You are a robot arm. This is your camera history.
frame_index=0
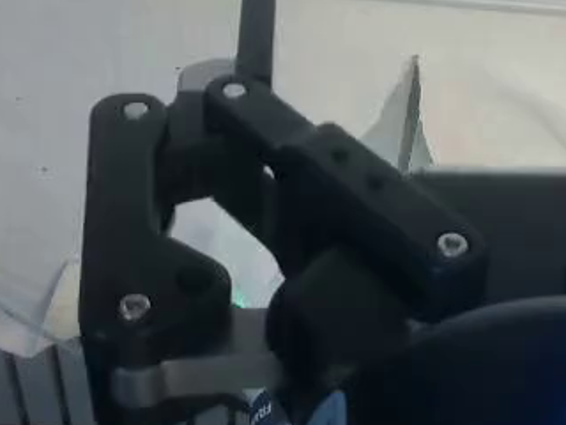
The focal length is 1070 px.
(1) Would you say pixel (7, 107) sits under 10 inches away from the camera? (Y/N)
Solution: N
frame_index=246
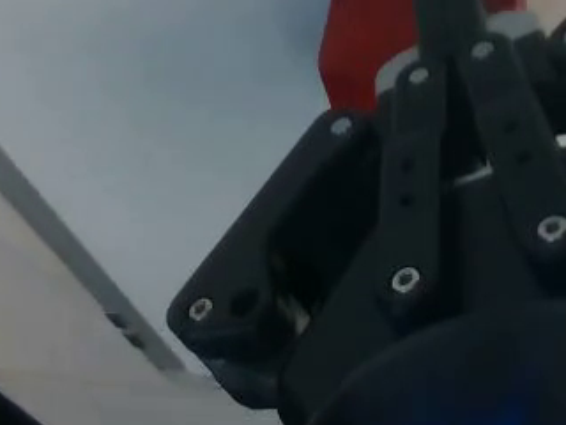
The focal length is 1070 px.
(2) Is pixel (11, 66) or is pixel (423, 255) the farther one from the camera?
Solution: Of the two, pixel (11, 66) and pixel (423, 255), the farther is pixel (11, 66).
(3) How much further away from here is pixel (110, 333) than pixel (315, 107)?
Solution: In this image, pixel (110, 333) is behind pixel (315, 107) by roughly 9 inches.
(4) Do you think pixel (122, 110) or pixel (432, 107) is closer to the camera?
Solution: Between pixel (432, 107) and pixel (122, 110), the nearer to the camera turns out to be pixel (432, 107).
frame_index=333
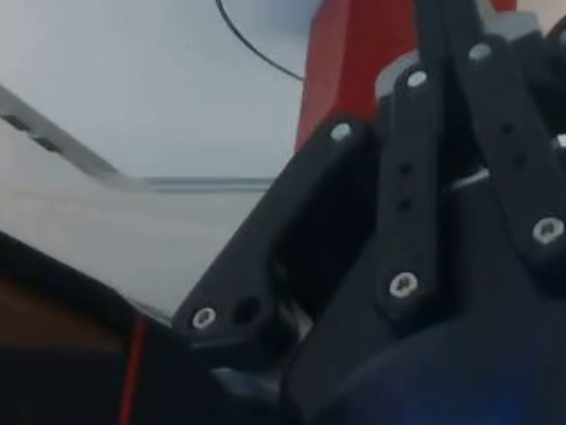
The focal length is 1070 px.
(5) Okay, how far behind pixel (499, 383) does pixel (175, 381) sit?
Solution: The extra depth of pixel (175, 381) over pixel (499, 383) is 41 inches.
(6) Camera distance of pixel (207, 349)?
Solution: The distance between the lens and pixel (207, 349) is 7 inches.
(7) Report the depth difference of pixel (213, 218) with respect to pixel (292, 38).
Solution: The difference in camera distance, pixel (213, 218) minus pixel (292, 38), is 9 inches.
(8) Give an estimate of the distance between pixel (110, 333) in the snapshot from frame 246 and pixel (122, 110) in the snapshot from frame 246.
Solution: A string stretched from pixel (110, 333) in the snapshot from frame 246 to pixel (122, 110) in the snapshot from frame 246 would measure 9 inches.
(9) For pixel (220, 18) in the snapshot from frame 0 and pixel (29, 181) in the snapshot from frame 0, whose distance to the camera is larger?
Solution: Of pixel (220, 18) in the snapshot from frame 0 and pixel (29, 181) in the snapshot from frame 0, the more remote from the camera is pixel (29, 181) in the snapshot from frame 0.
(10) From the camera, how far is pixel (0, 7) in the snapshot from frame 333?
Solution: From the lens, pixel (0, 7) in the snapshot from frame 333 is about 14 inches away.
